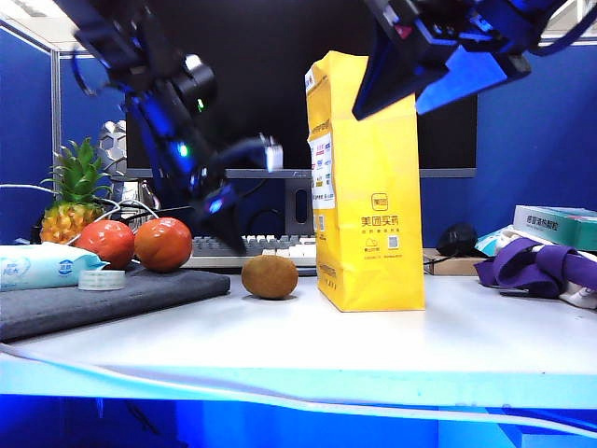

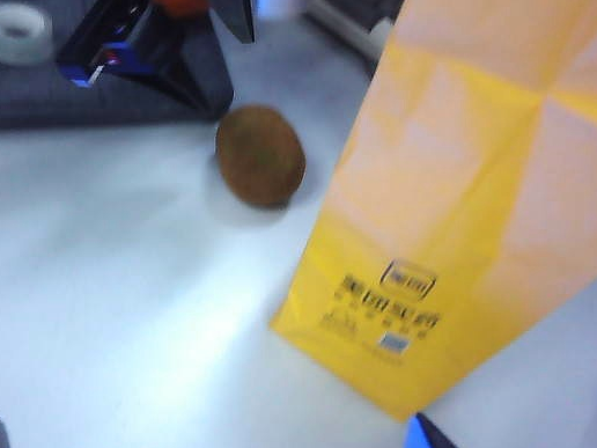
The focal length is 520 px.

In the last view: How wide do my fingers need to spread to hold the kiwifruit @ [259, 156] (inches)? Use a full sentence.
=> The real width of the kiwifruit @ [259, 156] is roughly 2.4 inches.
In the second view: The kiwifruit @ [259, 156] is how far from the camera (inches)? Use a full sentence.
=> The kiwifruit @ [259, 156] sits 13.4 inches from the camera.
